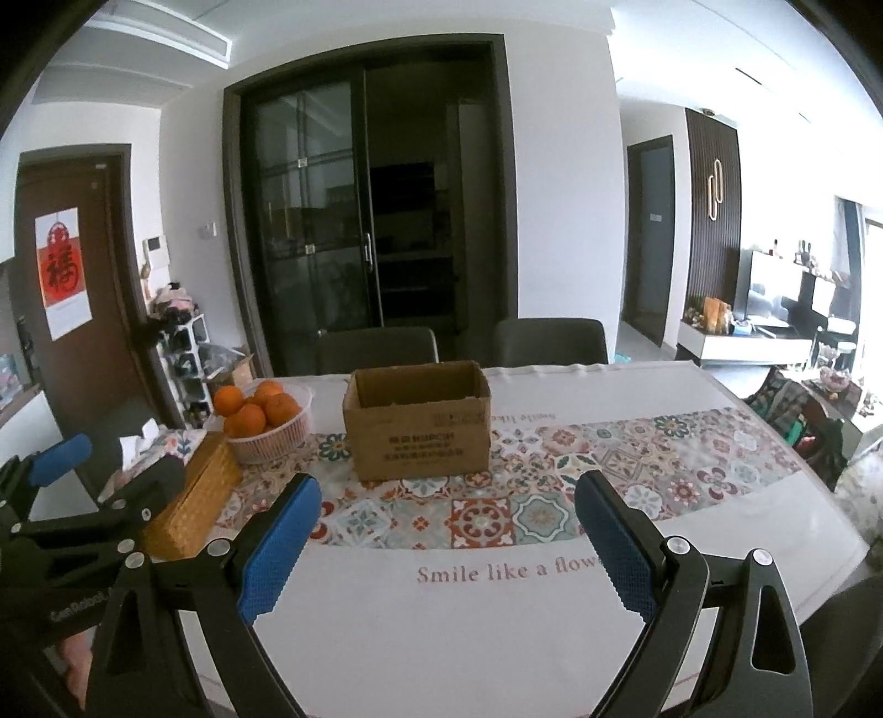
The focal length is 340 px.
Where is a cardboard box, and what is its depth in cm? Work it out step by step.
Pixel: (412, 422)
Opposite edges: (346, 427), (490, 415)
Size in the image = √((490 - 346)² + (427 - 415)²) = 144 px
Real size ≈ 22.7 cm
Depth = focal length · real size / size in the image = 340 · 22.7 / 144 = 53.6 cm
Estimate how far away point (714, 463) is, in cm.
51.8
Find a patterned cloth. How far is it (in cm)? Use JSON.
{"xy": [669, 467], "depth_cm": 53.5}
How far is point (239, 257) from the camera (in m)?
1.577
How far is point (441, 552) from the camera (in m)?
0.439
